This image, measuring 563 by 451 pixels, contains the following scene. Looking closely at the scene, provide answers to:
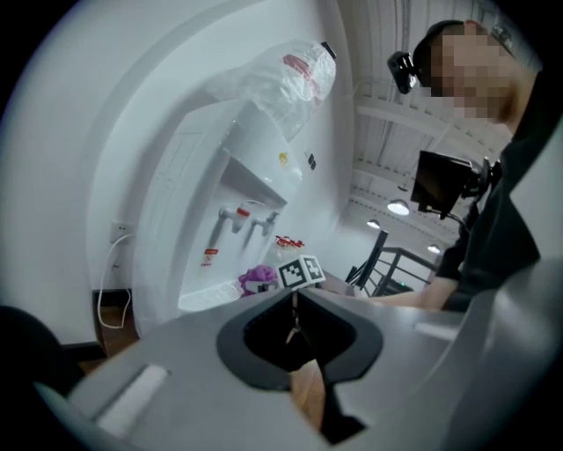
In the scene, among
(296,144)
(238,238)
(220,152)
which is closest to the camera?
(220,152)

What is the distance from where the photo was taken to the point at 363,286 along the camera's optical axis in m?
2.06

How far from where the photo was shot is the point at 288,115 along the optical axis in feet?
0.94

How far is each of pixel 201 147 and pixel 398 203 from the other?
336.0 cm

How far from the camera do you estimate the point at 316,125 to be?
1161mm

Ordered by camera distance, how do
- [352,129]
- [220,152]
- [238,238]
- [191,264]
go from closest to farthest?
[220,152] < [191,264] < [238,238] < [352,129]

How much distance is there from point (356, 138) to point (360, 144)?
17.2cm

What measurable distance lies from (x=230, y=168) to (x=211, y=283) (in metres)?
0.27

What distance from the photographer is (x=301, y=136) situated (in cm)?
104.8

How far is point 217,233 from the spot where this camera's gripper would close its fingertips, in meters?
0.21

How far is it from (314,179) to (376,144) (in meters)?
1.99

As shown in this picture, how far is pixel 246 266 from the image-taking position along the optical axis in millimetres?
404

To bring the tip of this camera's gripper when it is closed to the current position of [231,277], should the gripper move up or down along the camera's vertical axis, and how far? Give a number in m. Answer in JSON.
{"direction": "down", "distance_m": 0.101}

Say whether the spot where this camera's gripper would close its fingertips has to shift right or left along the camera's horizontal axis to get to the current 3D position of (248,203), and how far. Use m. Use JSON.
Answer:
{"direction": "left", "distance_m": 0.076}

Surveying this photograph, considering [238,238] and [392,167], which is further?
[392,167]

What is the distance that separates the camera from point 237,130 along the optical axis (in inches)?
6.36

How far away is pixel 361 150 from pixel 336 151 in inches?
57.22

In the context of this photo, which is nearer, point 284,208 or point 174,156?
point 174,156

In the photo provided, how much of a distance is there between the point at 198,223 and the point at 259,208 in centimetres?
17.2

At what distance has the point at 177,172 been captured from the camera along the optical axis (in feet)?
0.63

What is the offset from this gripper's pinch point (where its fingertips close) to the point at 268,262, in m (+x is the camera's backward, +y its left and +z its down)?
(-0.963, 0.153, 0.269)

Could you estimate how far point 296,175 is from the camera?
0.36 meters

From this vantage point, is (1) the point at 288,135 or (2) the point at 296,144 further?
(2) the point at 296,144

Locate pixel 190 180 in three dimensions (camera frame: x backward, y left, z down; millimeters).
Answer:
(-169, 144, -66)

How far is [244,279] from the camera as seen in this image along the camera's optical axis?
1.071 feet

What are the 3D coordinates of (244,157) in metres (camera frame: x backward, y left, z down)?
(-0.193, 0.067, -0.107)

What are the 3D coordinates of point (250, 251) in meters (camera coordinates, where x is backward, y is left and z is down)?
(-0.388, 0.108, 0.083)
